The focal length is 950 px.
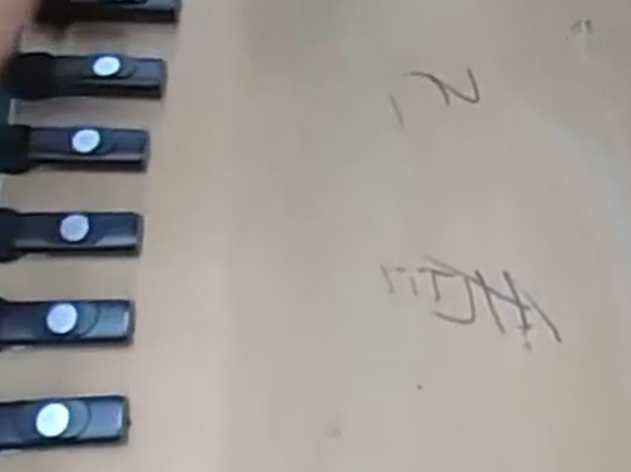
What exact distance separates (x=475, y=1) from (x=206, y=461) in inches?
8.22

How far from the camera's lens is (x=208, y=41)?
39.4cm

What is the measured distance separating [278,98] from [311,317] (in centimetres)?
9.4

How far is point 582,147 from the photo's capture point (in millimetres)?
363

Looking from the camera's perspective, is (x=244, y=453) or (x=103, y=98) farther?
(x=103, y=98)

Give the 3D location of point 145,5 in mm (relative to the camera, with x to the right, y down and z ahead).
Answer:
(-72, -97, 395)

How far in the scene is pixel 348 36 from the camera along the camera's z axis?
1.273 feet

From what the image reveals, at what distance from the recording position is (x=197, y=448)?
326 mm

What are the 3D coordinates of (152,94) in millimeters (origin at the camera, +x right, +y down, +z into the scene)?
(-66, -58, 386)

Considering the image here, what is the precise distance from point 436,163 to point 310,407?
10.4 centimetres

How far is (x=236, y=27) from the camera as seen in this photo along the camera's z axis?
0.396 m

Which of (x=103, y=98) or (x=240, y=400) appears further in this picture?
(x=103, y=98)

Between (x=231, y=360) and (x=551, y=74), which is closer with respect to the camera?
(x=231, y=360)

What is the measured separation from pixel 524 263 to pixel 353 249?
0.062 metres

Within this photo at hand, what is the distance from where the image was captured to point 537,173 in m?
0.360

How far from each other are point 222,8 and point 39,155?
0.098 metres

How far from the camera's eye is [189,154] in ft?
1.239

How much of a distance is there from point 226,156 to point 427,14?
0.338 feet

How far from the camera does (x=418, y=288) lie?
34.4 centimetres

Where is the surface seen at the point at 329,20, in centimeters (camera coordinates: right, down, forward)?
(0.6, -9.0, 39.0)

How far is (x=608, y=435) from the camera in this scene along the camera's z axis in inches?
12.65
